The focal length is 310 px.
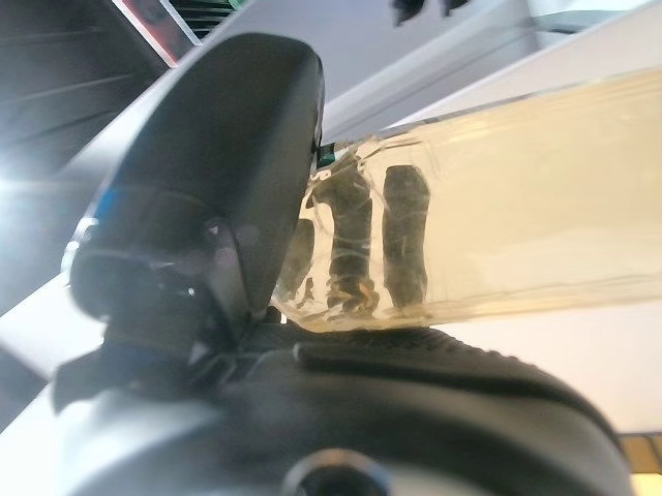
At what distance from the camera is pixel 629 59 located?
0.239 m

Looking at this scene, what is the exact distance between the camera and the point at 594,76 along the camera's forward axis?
9.94 inches

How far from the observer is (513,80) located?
0.885ft

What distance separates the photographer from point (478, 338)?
44.8 centimetres

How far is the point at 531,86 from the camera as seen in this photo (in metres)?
0.268
